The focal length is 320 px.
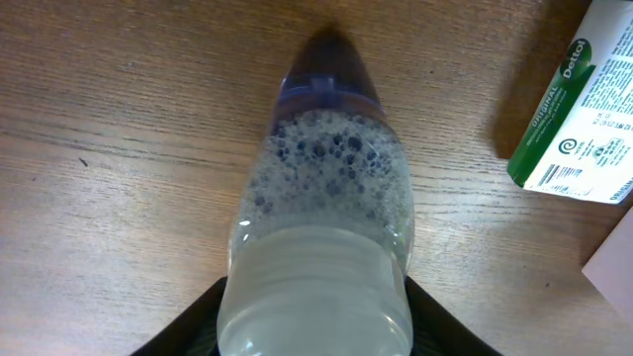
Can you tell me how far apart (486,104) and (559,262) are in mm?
141

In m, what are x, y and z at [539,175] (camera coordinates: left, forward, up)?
(-0.109, 0.156, 0.002)

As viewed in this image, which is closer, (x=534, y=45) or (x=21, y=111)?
(x=534, y=45)

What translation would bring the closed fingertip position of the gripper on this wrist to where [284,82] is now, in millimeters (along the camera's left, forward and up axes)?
(15, 61, 81)

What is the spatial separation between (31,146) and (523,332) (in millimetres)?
380

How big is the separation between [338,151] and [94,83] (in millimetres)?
155

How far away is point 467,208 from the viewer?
0.656ft

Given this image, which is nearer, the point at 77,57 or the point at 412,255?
the point at 77,57

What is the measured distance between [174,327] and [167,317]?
0.796 ft

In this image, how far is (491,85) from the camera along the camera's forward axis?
0.159 meters

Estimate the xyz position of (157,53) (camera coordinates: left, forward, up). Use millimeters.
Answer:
(77, 155, 61)

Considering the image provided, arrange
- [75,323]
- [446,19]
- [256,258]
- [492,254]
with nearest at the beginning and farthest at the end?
[256,258] → [446,19] → [492,254] → [75,323]

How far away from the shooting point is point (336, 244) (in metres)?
0.067

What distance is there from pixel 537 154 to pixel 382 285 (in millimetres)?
132

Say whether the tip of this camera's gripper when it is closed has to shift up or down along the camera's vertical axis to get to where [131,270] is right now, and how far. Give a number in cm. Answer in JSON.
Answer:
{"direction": "down", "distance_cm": 3.5}

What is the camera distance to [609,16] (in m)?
0.124

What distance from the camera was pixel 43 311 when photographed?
0.877ft

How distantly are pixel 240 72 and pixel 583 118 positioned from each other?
157mm

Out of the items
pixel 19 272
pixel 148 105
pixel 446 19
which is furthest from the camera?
pixel 19 272

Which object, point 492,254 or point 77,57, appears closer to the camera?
point 77,57

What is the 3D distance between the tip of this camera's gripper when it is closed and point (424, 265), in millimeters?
156

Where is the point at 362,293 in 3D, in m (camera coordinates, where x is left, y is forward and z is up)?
(-0.009, 0.063, -0.022)

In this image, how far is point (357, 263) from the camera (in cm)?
6.6

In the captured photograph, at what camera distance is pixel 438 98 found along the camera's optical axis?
163 mm

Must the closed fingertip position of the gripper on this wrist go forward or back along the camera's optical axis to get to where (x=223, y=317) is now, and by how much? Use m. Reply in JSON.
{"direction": "back", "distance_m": 0.029}

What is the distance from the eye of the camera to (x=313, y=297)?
0.061 meters

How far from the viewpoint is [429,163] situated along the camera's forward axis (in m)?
0.184
